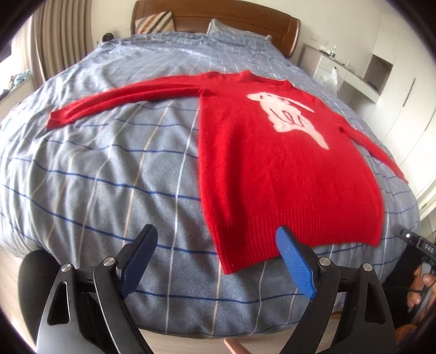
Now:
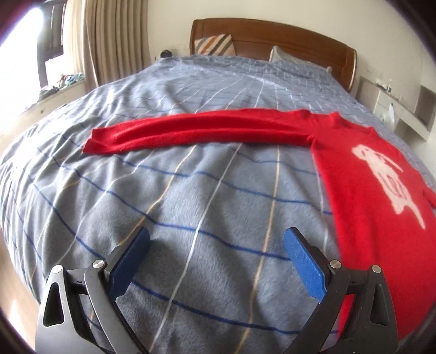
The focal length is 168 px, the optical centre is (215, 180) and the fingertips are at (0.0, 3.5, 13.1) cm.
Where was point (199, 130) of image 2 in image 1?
[120, 97]
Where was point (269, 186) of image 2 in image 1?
[156, 120]
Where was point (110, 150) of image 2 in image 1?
[64, 122]
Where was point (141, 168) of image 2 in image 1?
[84, 127]
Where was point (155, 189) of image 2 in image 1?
[91, 135]
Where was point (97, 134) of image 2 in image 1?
[54, 115]
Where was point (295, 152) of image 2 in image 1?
[186, 100]
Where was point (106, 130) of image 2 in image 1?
[60, 111]
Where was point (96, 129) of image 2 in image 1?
[53, 112]
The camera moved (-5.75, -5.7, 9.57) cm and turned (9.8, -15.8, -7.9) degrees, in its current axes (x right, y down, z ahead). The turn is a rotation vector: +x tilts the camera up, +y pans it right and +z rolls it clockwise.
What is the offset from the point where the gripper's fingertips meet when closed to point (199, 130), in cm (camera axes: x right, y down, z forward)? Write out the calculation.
In image 1: (120, 97)
Lens distortion: too large to triangulate
Estimated depth ≈ 19.4 cm
Right of the camera ≈ -2.0 cm
Down from the camera ≈ -5.9 cm
From the fingertips = (right, down, depth) − fingertips = (-2.0, -5.9, 19.4) − (0.0, 3.5, 13.1) = (-2.0, -9.4, 6.3) cm
Between the fingers? no
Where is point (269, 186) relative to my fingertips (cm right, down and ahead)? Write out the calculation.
In image 1: (156, 120)
Lens distortion: too large to triangulate
Estimated depth ≈ 14.4 cm
Right of the camera ≈ 4.8 cm
Down from the camera ≈ 0.6 cm
From the fingertips = (right, down, depth) − fingertips = (4.8, 0.6, 14.4) − (0.0, 3.5, 13.1) = (4.8, -2.9, 1.3) cm
Between the fingers? no
